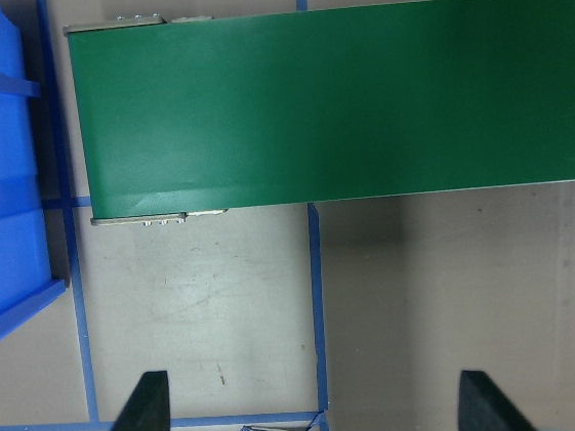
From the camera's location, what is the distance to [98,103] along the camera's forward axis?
0.379 meters

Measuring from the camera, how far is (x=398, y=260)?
467mm

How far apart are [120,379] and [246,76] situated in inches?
13.03

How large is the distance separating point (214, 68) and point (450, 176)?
208mm

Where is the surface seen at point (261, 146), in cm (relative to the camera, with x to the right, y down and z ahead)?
(-2.1, -5.6, 38.4)

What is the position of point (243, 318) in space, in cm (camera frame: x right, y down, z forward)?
(-4.4, 10.4, 47.7)

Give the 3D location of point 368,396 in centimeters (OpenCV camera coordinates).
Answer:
(8.3, 18.6, 48.9)

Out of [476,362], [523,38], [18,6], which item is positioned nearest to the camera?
[523,38]

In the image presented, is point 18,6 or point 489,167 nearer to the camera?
point 489,167

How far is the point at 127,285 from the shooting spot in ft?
1.547

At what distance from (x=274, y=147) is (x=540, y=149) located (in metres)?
0.214

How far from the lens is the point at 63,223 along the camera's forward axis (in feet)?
1.516

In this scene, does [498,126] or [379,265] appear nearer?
[498,126]

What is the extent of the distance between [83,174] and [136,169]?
100 millimetres

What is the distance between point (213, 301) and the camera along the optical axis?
1.556 feet

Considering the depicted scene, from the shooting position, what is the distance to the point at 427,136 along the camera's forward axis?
0.383 m

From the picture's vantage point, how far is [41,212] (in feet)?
1.486

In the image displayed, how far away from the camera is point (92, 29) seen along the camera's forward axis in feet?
1.202

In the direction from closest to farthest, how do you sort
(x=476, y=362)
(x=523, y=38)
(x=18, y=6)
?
(x=523, y=38)
(x=18, y=6)
(x=476, y=362)

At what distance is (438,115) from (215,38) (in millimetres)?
187

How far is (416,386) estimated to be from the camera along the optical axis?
48.8 cm

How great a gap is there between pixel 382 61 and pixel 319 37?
0.176ft
